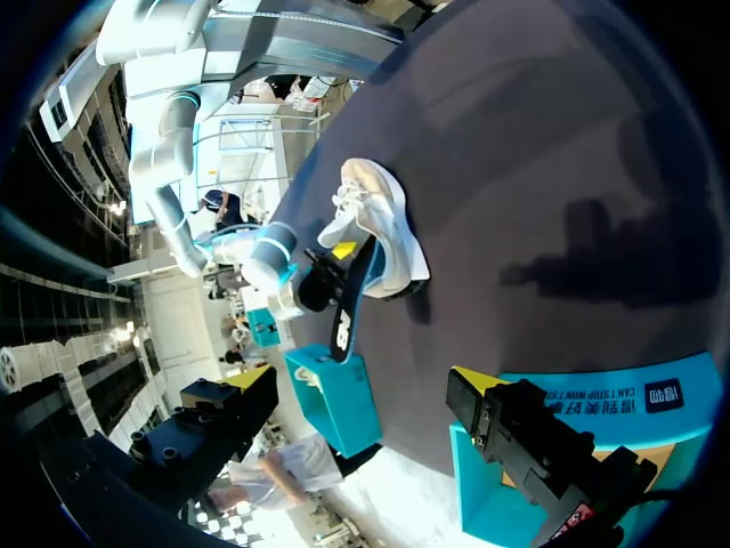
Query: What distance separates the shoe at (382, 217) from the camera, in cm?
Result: 39.1 centimeters.
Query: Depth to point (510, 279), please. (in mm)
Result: 287 millimeters.
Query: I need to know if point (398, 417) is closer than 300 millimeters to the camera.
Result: No.
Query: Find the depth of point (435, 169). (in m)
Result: 0.351 meters.
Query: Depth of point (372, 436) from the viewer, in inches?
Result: 24.6 inches.
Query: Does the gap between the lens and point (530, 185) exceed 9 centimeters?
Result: Yes.
